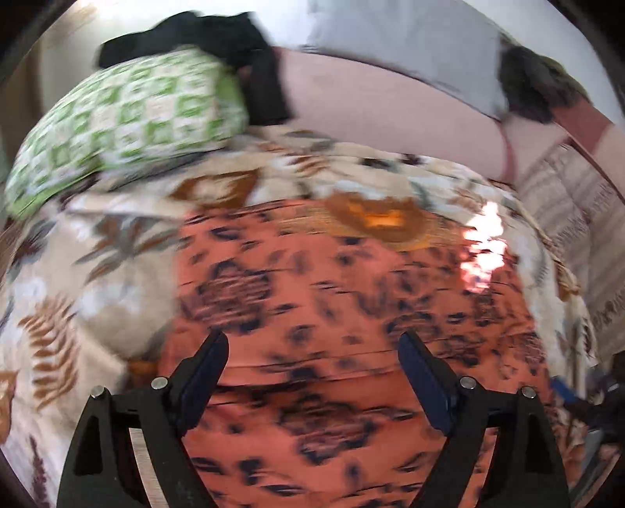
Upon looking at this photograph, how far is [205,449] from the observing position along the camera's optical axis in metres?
0.122

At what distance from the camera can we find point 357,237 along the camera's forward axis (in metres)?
0.263

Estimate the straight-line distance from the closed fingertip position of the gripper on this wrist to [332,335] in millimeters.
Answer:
63

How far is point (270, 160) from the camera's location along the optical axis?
13.88 inches

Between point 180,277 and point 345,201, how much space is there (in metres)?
0.217

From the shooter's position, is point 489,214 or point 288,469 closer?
point 288,469

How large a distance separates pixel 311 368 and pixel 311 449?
0.063 meters

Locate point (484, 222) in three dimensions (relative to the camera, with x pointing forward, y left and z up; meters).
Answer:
(0.371, -0.336, 0.092)

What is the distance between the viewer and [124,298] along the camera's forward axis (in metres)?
0.185

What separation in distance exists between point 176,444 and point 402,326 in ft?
0.649

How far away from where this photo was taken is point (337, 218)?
0.282 metres

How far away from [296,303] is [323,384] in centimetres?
7.1

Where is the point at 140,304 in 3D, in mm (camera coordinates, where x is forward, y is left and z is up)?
(186, 164, -34)

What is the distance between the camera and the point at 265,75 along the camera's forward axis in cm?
33.8

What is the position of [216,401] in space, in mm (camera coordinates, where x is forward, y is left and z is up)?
(143, 68, -94)

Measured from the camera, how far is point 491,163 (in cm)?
47.1

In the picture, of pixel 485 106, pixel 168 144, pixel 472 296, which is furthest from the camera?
pixel 485 106

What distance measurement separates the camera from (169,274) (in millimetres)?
213

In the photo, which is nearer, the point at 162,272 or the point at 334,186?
the point at 162,272

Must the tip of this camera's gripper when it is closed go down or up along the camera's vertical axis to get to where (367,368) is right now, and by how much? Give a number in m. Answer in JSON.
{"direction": "down", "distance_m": 0.042}

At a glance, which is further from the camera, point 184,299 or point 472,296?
point 472,296

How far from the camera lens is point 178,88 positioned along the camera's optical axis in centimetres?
22.8

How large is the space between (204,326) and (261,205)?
0.160m

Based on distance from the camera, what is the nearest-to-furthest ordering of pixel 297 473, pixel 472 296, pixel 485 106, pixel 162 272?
1. pixel 297 473
2. pixel 162 272
3. pixel 472 296
4. pixel 485 106

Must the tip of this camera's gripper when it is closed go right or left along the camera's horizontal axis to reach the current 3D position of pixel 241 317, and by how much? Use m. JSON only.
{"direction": "left", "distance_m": 0.055}

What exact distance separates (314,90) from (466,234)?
1.238 ft

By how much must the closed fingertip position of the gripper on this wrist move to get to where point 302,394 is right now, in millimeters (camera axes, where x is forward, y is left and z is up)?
(28, 6, -56)
